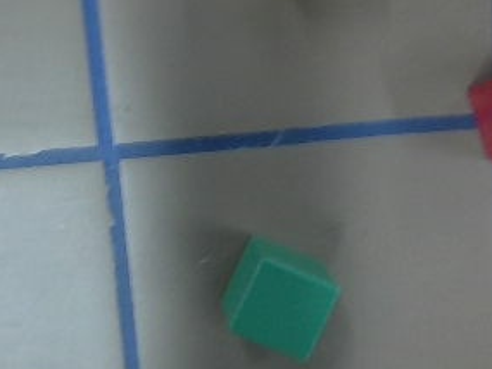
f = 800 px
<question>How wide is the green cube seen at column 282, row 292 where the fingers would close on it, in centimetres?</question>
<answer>Approx. 6.0 centimetres.</answer>
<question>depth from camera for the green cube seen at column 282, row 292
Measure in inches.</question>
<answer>Approx. 17.7 inches.</answer>
